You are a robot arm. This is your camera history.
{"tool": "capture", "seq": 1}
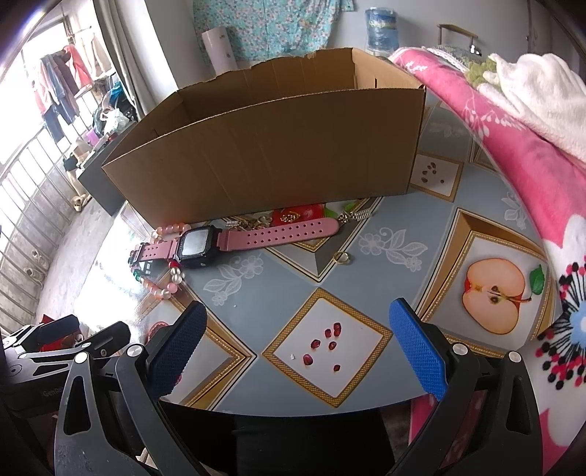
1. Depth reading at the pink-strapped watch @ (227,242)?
About 20.8 cm.
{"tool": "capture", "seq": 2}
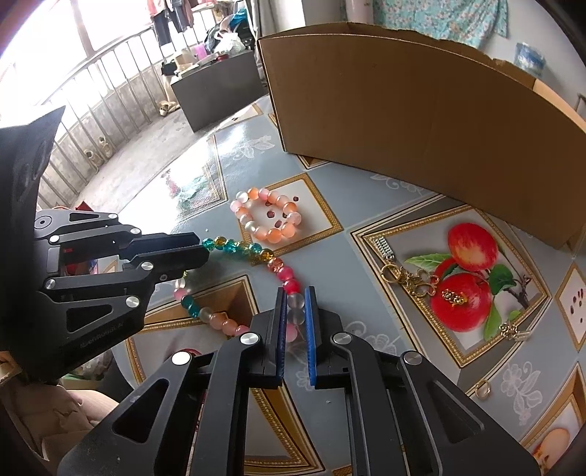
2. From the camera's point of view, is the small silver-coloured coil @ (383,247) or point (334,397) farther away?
The small silver-coloured coil @ (383,247) lies farther out.
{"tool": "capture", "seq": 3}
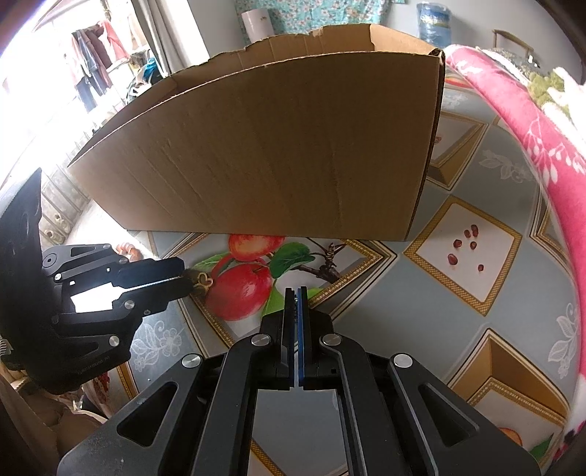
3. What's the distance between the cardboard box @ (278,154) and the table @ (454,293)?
It's about 11.9 cm.
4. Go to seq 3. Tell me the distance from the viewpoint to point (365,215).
It's roughly 11.6 cm from the lens.
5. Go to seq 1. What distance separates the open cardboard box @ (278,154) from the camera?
The camera is 17.3 cm from the open cardboard box @ (278,154).
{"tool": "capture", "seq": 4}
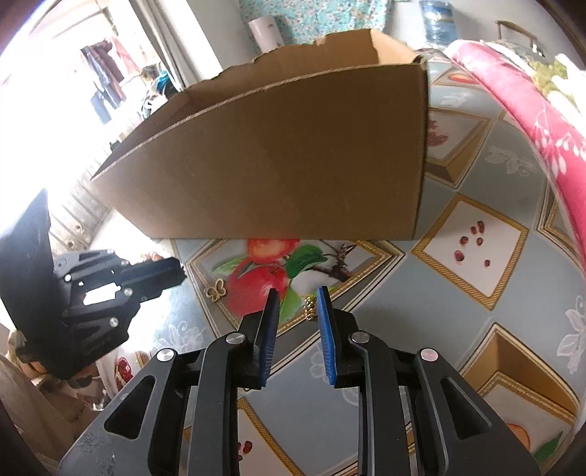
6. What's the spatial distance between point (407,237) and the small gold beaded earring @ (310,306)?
approx 7.5 cm
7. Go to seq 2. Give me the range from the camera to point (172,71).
Close to 117.0 cm.
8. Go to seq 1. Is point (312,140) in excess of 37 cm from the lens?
No.
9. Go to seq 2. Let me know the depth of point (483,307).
Estimated at 11.6 cm.
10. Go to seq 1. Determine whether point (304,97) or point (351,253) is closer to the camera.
Point (304,97).
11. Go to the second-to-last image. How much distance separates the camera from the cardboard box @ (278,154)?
I'd estimate 9.0 cm.
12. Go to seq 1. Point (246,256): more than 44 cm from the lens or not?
No.
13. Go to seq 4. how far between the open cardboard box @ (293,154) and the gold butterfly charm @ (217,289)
It's about 12.1 cm.
